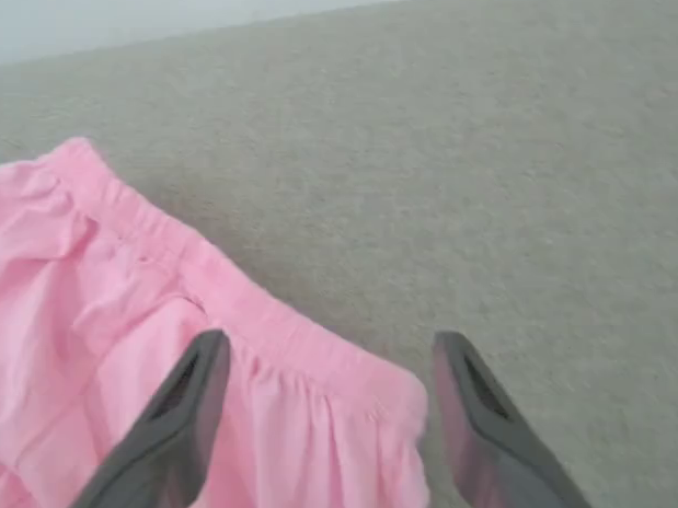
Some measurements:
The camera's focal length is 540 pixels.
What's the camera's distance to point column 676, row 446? 6.6 inches
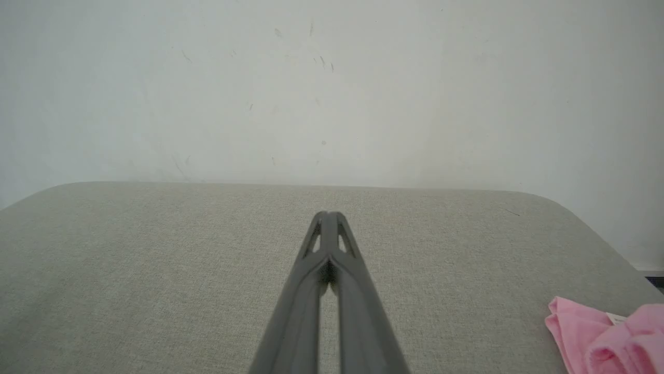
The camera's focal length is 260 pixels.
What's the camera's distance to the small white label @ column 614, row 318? 8.7 inches
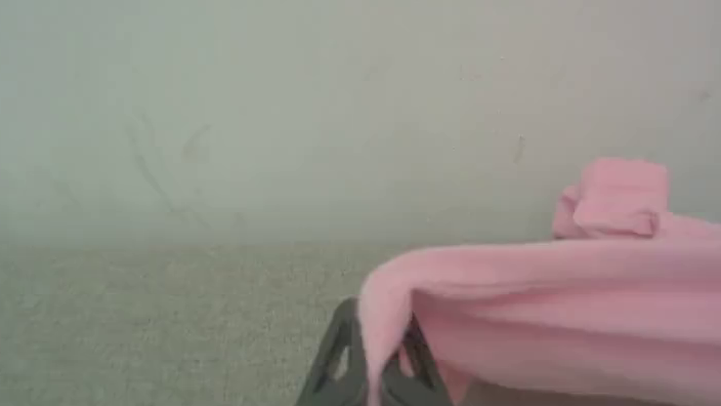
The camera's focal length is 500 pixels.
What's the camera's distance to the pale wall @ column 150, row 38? 12.4 inches
